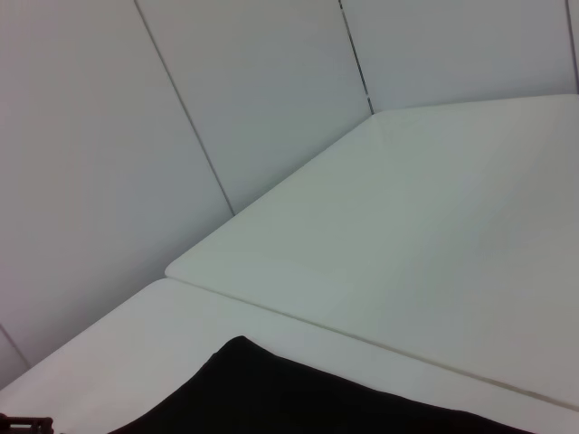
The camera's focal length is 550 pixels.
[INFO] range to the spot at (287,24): 99 centimetres
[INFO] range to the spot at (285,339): 58 centimetres
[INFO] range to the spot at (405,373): 47 centimetres
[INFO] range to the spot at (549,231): 58 centimetres
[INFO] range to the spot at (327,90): 107 centimetres
